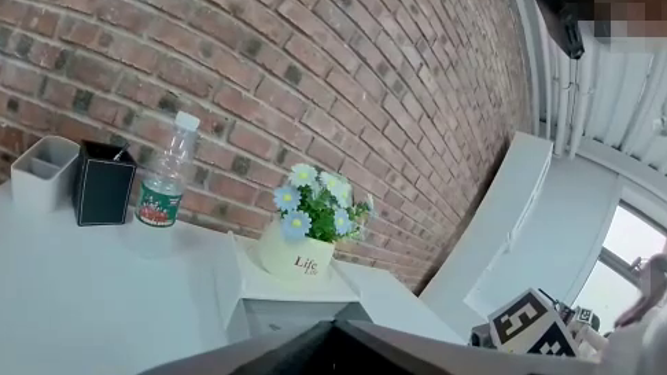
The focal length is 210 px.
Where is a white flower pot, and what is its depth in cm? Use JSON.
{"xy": [303, 258], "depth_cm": 30.9}
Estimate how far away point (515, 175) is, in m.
1.01
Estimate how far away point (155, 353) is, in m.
0.16
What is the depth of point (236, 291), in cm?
24.1
